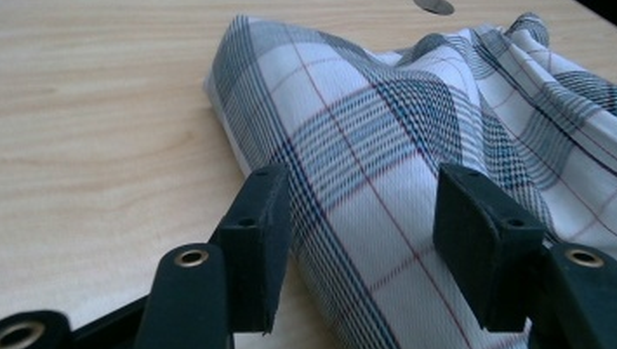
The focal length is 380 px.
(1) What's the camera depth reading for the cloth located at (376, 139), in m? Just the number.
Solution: 0.160
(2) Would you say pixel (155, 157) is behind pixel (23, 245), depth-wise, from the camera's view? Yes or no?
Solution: Yes
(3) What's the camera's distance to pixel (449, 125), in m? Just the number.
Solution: 0.176
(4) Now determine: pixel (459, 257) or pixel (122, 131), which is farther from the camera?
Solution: pixel (122, 131)
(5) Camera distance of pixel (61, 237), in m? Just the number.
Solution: 0.187
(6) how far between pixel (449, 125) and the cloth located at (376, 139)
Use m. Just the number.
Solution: 0.042
